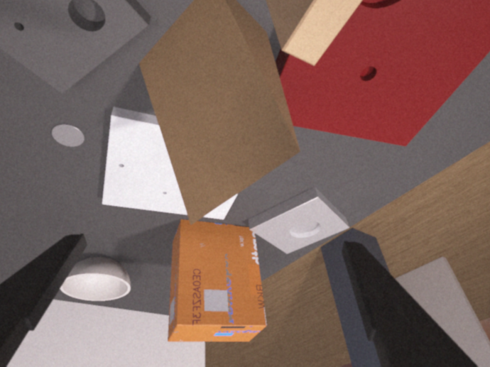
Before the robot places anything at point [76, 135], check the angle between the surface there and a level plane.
0 degrees.
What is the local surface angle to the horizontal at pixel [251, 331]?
0 degrees.
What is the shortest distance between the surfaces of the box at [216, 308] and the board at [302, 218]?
0.4 cm.
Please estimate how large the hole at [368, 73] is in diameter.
1.2 cm.
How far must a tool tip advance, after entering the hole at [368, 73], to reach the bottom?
0.6 cm.
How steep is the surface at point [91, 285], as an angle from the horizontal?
61 degrees.
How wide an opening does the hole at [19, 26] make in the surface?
0.5 cm.
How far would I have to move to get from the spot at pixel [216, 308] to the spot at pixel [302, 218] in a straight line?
13.3 cm.
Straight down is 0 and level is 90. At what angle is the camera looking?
51 degrees.
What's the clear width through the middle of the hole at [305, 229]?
3.7 cm.
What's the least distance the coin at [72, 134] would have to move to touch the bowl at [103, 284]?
17.7 cm.
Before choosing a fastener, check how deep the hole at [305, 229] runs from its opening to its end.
0.6 cm.
